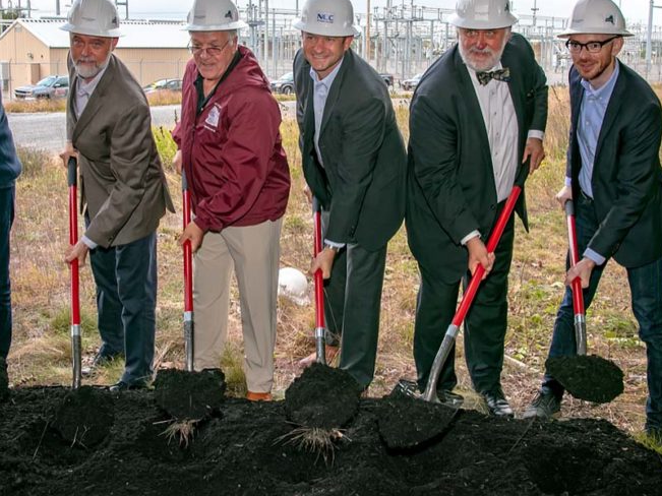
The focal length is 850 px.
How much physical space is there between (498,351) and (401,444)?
1.12 meters

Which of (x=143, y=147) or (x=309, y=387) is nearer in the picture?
(x=309, y=387)

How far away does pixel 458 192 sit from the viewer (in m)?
3.67

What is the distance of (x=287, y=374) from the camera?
466cm

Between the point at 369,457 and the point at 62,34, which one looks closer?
the point at 369,457

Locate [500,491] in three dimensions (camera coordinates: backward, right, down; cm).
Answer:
(-272, 53, 77)

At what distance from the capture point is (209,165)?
3659 millimetres

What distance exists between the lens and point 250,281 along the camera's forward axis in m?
3.79

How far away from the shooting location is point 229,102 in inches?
138

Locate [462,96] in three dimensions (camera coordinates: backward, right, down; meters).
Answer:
(-3.63, 0.55, -0.64)

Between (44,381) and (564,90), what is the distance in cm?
1437

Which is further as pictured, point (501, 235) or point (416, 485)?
point (501, 235)

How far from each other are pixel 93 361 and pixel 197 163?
1571mm

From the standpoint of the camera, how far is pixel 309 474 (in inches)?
117

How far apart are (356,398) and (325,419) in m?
0.18

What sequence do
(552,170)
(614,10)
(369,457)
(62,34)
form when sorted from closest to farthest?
(369,457) → (614,10) → (552,170) → (62,34)

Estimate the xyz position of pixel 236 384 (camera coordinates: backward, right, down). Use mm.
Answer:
(-4377, -490, 707)

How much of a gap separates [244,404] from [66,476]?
81cm

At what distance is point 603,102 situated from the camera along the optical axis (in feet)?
11.8

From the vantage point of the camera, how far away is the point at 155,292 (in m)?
4.08

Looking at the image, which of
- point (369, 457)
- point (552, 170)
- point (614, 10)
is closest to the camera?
point (369, 457)

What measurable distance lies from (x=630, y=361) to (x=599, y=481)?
229 cm

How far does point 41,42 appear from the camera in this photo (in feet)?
81.0
